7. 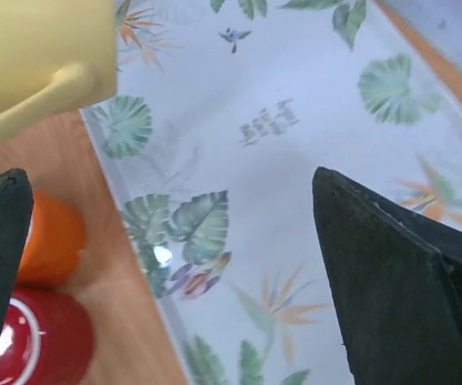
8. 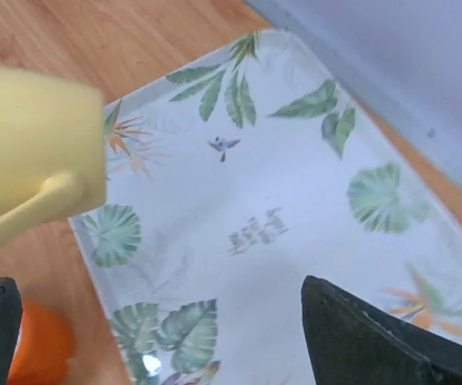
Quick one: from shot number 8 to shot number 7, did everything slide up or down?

up

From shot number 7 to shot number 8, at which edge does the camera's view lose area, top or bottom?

bottom

